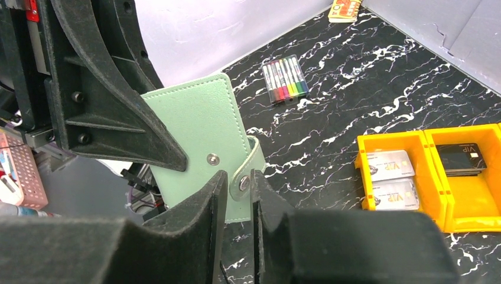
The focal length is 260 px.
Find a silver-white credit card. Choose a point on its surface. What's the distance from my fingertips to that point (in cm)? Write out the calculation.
Where the fingertips would meet: pixel (237, 175), depth ≈ 14.9 cm
Silver-white credit card: pixel (390, 165), depth ≈ 51.9 cm
Forward = object depth − fingertip depth = 51.9 − 14.9 = 37.0 cm
Right of the fingertips ≈ 29.3 cm
Down from the fingertips ≈ 2.6 cm
Distance = √(forward² + right² + down²) = √(37.0² + 29.3² + 2.6²) = 47.3 cm
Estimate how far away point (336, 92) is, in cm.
65.8
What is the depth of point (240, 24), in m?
0.762
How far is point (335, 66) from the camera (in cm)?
69.7
